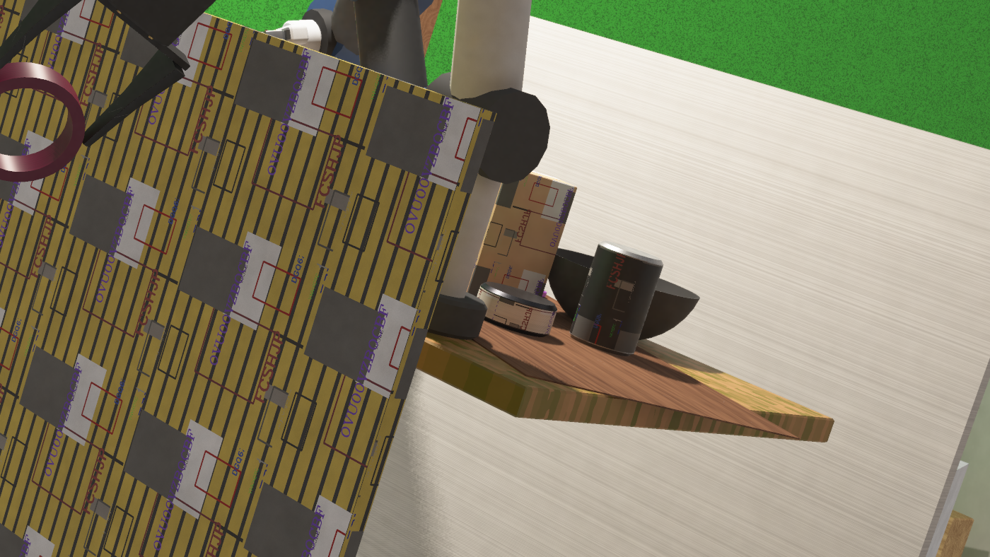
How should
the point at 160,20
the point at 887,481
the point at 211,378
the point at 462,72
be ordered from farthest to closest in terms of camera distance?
the point at 887,481, the point at 462,72, the point at 211,378, the point at 160,20

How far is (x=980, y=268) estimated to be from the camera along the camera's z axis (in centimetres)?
219.9

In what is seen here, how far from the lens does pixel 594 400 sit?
1.614 m

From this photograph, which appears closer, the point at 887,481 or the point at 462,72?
the point at 462,72

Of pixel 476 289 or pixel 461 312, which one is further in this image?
pixel 476 289

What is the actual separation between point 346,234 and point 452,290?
0.248 meters

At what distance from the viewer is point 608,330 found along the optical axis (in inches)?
74.43

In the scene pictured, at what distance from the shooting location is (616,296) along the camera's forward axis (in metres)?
1.886

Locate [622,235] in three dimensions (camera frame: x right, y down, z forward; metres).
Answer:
(0.184, -0.062, 2.550)

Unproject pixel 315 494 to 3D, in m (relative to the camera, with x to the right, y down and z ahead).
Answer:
(-0.146, 0.175, 1.432)

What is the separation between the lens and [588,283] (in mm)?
1909

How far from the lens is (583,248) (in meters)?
2.593

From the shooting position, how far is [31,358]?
169.0 cm

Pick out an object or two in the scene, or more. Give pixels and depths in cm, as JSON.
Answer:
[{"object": "can", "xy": [616, 298], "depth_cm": 188.7}]

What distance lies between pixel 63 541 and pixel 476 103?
1.818 ft

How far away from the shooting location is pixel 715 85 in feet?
8.130

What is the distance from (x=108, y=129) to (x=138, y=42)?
24.7 cm

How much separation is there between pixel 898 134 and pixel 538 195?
562mm
